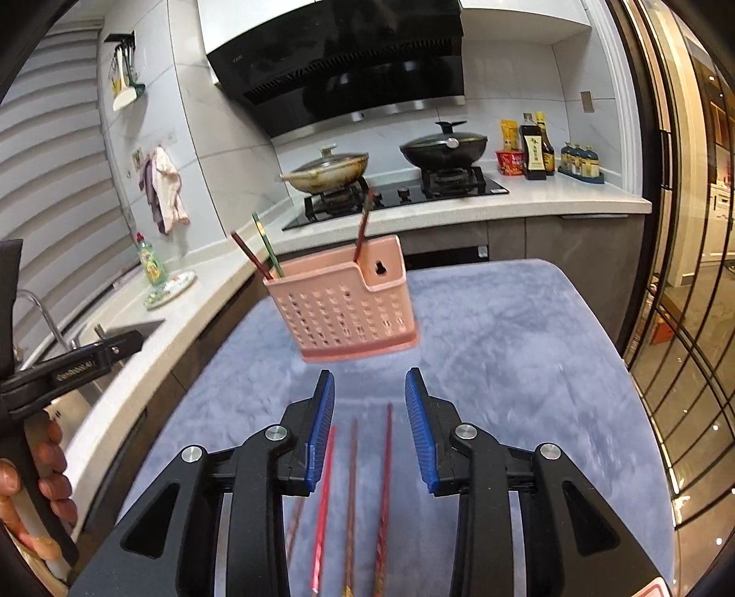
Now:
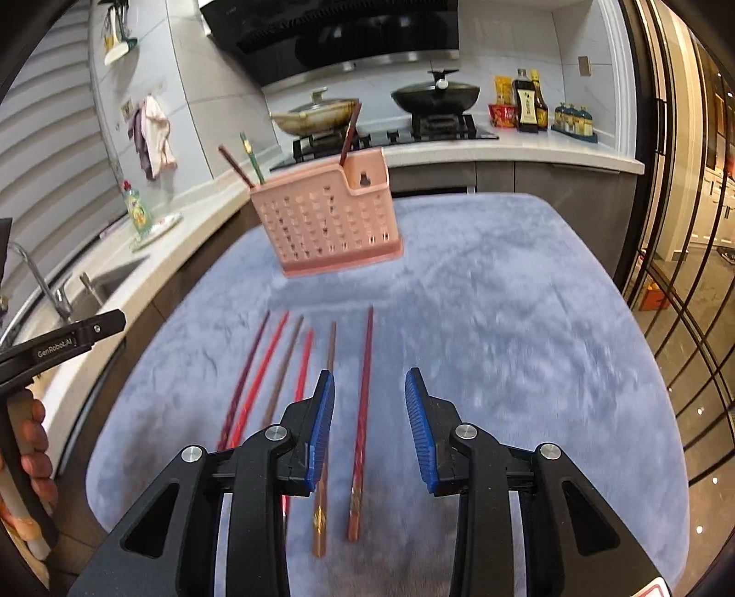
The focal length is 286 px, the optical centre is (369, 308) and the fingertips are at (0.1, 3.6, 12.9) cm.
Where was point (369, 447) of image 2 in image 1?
[390, 539]
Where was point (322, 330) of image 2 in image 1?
[343, 426]
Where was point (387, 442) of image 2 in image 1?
[405, 534]
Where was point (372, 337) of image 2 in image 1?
[392, 436]
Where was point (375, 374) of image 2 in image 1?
[395, 473]
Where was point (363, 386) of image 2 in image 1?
[384, 485]
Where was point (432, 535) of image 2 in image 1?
out of view
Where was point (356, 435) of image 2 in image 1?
[378, 528]
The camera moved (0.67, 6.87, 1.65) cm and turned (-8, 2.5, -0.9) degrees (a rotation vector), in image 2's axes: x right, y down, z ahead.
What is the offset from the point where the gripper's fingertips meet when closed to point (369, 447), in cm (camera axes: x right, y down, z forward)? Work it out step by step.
Match in image 1: (390, 539)
Lens distortion: too large to triangulate
Depth by eye ~ 20.3 cm
Right of the camera ~ 0.0 cm
Down from the camera ~ 10.7 cm
Offset = (right, down, depth) - fingertips = (0.0, 10.7, 20.3) - (0.1, 3.6, 12.9) = (-0.1, 7.1, 7.4) cm
Between the fingers? no
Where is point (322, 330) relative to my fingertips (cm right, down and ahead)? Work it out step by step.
Match in image 1: (343, 426)
Lens distortion: too large to triangulate
Depth by eye ~ 31.5 cm
Right of the camera = (x - centre x) * depth / focal length = (322 - 369) * 31.5 / 286 = -5.2 cm
Down from the camera = (y - centre y) * depth / focal length = (330 - 308) * 31.5 / 286 = 2.4 cm
Offset = (right, down, depth) - fingertips = (-5.2, 2.4, 31.5) - (0.1, 3.6, 12.9) = (-5.3, -1.2, 18.6) cm
Between the fingers? no
